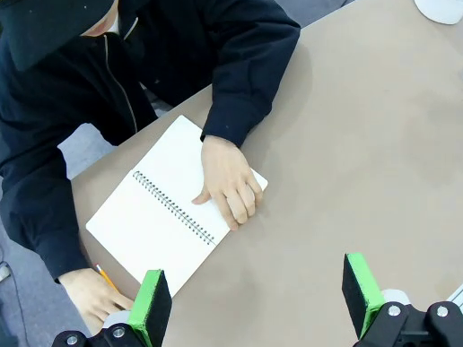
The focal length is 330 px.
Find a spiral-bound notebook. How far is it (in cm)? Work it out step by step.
Pixel: (149, 225)
Opposite edges: (131, 171), (216, 246)
Size in pixels = √((216 - 131)² + (246 - 171)²) = 113 px
Real size ≈ 20.8 cm
Distance = focal length × real size / size in pixels = 330 × 20.8 / 113 = 60.7 cm
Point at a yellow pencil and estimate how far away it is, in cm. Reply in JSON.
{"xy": [99, 268], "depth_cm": 55.8}
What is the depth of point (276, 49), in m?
0.540
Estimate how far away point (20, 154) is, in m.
0.532
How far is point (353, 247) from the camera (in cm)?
51.3
